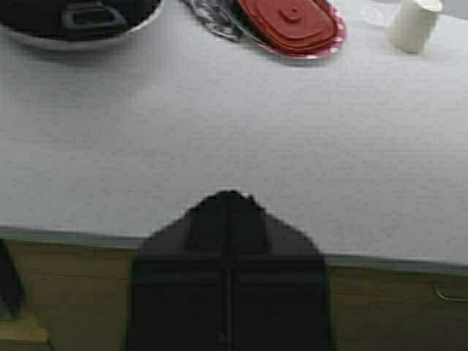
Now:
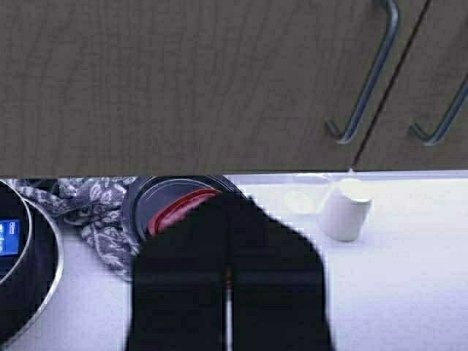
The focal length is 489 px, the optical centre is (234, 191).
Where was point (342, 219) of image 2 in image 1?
[410, 27]
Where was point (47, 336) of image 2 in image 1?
[146, 55]
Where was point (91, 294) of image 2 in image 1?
[183, 36]
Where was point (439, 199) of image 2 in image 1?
out of view
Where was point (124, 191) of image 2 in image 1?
out of view
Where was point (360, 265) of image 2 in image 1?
[415, 72]
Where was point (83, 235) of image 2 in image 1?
out of view
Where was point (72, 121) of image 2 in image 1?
out of view
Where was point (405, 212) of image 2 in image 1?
out of view
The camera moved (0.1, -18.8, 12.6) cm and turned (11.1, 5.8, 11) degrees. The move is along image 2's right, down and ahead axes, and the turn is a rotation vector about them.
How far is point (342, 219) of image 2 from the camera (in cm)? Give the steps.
Match in image 1: (410, 27)
Lens distortion: small
With the camera's turn undone = (410, 27) rotated by (-11.1, -5.8, -11) degrees = (326, 106)
Parallax in y = 106 - 219 = -113 px
Pixels from centre = 106 - 191 = -85 px
Depth = (focal length * move down - pixels from centre * move ahead) / parallax = (489 * (-18.8) - (-85) * 12.6) / (-113) = (-9193.2 - (-1071)) / (-113) = -8122.2 / (-113) = 71.9 cm
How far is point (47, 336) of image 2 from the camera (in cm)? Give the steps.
Match in image 1: (146, 55)
Lens distortion: small
With the camera's turn undone = (146, 55) rotated by (-11.1, -5.8, -11) degrees = (82, 174)
Parallax in y = 174 - 336 = -162 px
Pixels from centre = 174 - 191 = -17 px
Depth = (focal length * move down - pixels from centre * move ahead) / parallax = (489 * (-18.8) - (-17) * 12.6) / (-162) = (-9193.2 - (-214.2)) / (-162) = -8979 / (-162) = 55.4 cm
